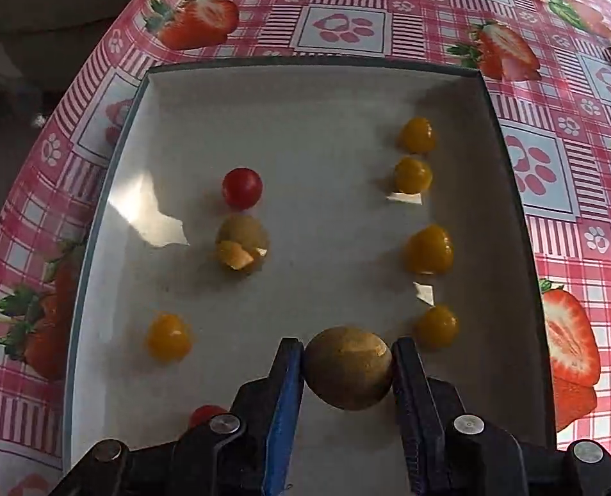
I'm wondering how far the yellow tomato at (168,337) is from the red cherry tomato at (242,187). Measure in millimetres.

Just about 82 mm.

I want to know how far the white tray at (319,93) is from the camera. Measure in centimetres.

Approximately 23 cm.

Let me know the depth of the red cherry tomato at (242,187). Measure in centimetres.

It's about 20 cm away.

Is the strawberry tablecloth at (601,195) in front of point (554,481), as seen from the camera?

No.

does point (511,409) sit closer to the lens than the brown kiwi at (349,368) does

No.

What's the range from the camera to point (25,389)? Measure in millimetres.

Estimated at 164 mm.

